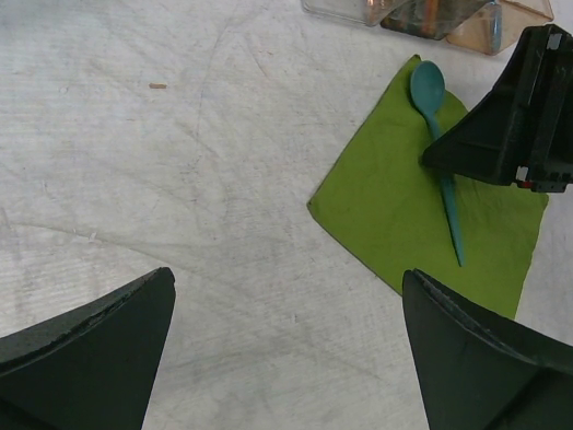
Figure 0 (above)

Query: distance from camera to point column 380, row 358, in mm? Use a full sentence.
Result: Point column 380, row 358 is at a depth of 290 mm.
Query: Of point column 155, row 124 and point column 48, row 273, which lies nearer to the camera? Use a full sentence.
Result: When point column 155, row 124 and point column 48, row 273 are compared by distance to the camera, the closer is point column 48, row 273.
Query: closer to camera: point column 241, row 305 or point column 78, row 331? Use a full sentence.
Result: Point column 241, row 305 and point column 78, row 331 differ in depth, and the closer of them is point column 78, row 331.
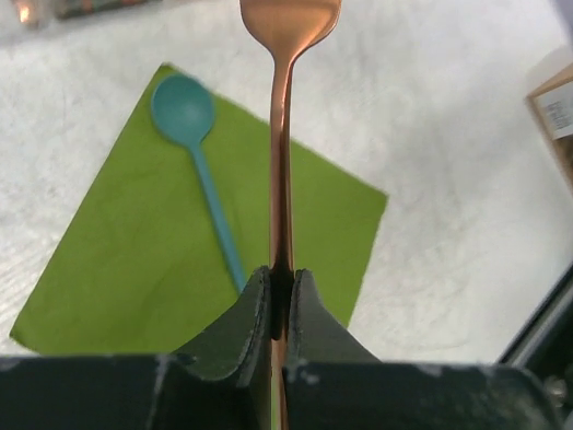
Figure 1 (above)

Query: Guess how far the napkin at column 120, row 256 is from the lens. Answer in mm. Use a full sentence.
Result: The picture puts the napkin at column 120, row 256 at a depth of 269 mm.
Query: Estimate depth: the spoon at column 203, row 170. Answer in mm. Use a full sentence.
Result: The camera's distance to the spoon at column 203, row 170 comes out to 293 mm.
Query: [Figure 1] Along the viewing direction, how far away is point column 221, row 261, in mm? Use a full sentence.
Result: Point column 221, row 261 has a depth from the camera of 294 mm.
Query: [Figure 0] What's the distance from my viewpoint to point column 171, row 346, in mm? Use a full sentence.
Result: Seen from the camera, point column 171, row 346 lies at a depth of 237 mm.
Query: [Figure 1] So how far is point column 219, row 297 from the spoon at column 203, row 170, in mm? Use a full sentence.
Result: The distance of point column 219, row 297 from the spoon at column 203, row 170 is about 87 mm.
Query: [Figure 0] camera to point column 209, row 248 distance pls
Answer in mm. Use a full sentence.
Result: Along the camera's viewing axis, point column 209, row 248 is 262 mm out.
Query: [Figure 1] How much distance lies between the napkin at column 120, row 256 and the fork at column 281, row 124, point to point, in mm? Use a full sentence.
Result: distance from the napkin at column 120, row 256 to the fork at column 281, row 124 is roughly 185 mm
